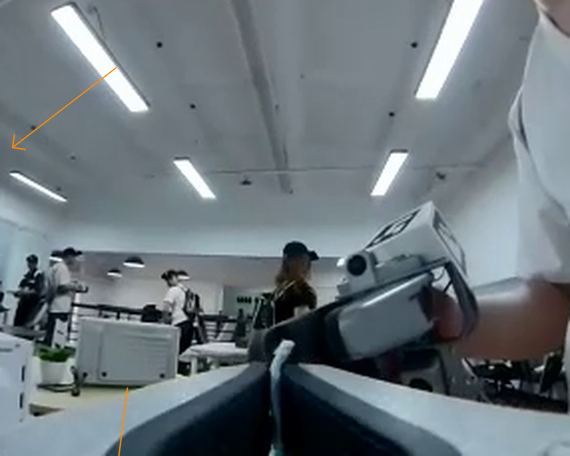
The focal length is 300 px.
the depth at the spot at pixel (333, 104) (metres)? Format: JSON {"estimate_m": 3.44}
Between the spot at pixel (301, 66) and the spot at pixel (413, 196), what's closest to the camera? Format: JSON {"estimate": "spot at pixel (301, 66)"}
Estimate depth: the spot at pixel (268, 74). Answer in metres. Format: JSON {"estimate_m": 2.85}
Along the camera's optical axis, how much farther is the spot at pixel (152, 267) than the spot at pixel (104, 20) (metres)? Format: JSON {"estimate_m": 3.04}
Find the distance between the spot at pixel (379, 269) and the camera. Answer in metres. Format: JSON {"estimate_m": 0.24}
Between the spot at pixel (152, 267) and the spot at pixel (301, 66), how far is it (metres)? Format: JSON {"estimate_m": 4.40}
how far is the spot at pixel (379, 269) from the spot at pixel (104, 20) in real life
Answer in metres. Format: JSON {"estimate_m": 3.49}
